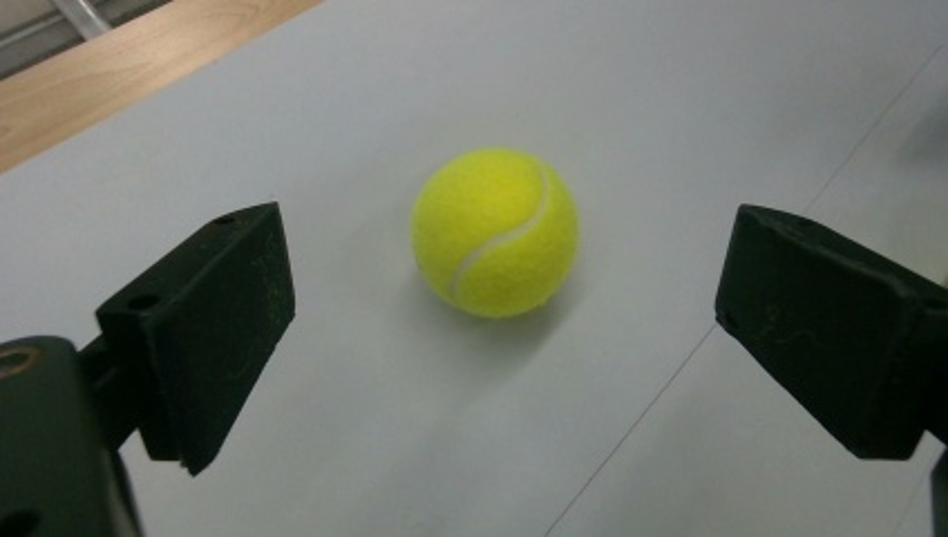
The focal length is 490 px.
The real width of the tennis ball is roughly 61 mm.
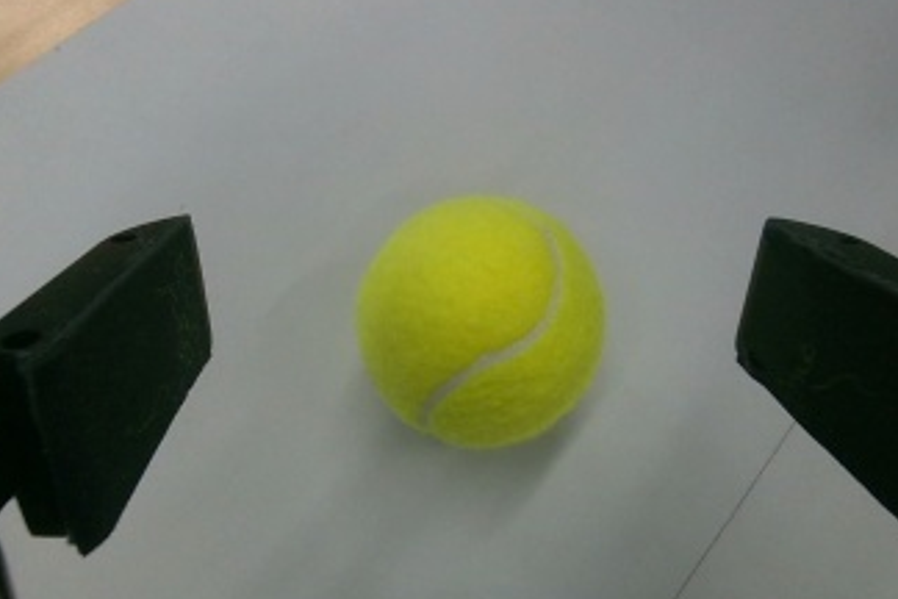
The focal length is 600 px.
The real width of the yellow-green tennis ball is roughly 60 mm.
